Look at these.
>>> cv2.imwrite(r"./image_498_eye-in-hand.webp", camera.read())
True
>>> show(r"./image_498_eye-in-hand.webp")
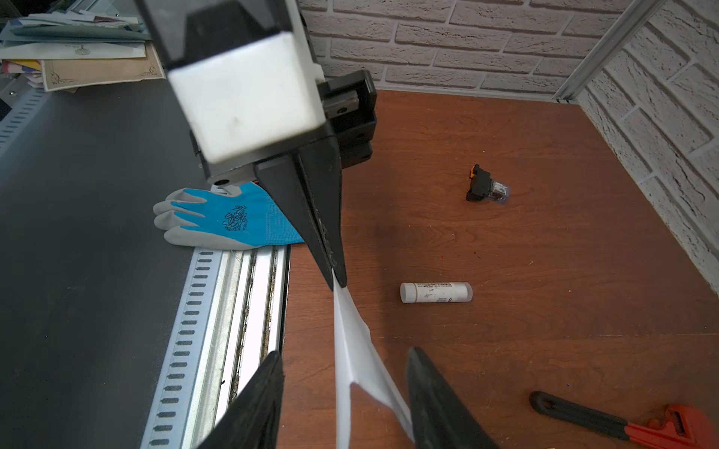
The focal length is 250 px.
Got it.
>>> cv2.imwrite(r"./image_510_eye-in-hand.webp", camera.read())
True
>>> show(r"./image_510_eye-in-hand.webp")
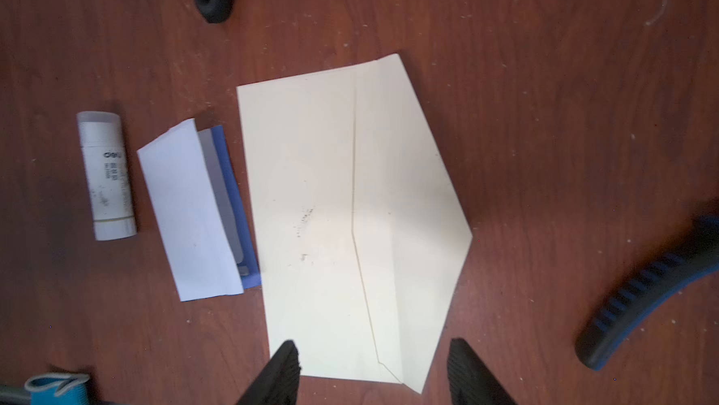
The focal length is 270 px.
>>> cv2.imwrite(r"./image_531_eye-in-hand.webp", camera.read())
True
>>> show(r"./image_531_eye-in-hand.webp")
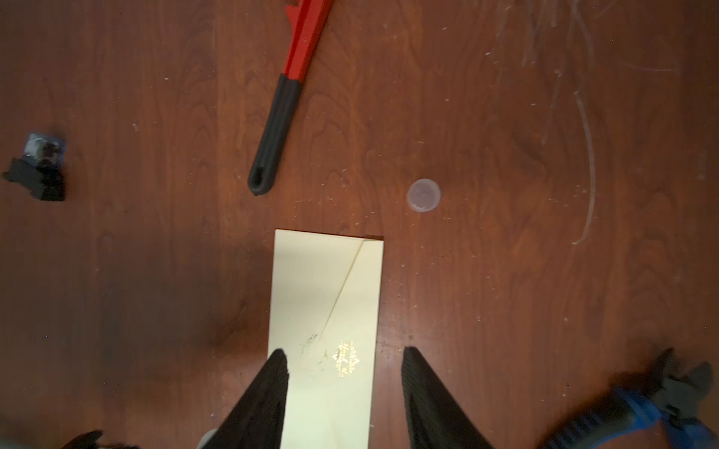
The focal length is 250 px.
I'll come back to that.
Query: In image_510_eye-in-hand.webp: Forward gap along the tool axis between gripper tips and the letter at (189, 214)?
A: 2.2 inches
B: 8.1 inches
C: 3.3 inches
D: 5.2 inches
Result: D
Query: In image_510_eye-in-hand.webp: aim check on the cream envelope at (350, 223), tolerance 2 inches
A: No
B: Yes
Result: B
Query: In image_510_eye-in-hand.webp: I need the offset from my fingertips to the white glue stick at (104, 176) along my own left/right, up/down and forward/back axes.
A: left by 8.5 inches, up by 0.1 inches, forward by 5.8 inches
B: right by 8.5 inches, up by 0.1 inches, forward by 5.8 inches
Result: A
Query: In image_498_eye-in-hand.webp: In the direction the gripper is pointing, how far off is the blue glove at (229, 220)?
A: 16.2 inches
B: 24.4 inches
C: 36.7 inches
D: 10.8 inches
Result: D
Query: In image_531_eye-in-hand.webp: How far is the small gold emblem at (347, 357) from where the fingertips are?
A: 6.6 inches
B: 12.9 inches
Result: A
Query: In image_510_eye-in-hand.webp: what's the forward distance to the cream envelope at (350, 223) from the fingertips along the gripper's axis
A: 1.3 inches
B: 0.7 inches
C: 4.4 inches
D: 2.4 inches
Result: C
